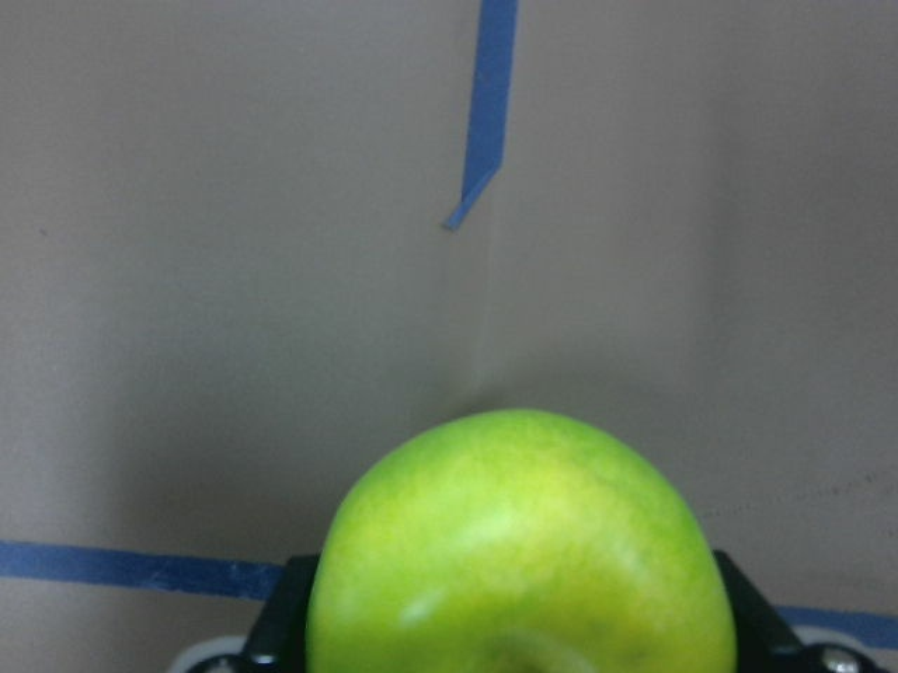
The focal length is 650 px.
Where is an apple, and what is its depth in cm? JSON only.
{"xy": [512, 543], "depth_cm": 12.1}
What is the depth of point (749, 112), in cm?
17.3
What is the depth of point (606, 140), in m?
0.173
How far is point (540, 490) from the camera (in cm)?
12.6
